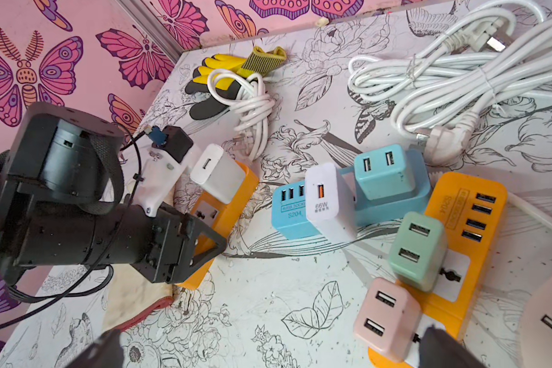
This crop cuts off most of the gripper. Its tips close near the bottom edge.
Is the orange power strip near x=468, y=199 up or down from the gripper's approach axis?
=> down
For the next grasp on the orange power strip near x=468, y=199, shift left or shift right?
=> right
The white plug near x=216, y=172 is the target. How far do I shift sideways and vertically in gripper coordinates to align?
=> 6.6 cm to the left, 6.9 cm down
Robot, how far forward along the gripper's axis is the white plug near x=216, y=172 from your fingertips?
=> approx. 25.3 cm
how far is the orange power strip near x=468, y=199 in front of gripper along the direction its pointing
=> approx. 15.0 cm
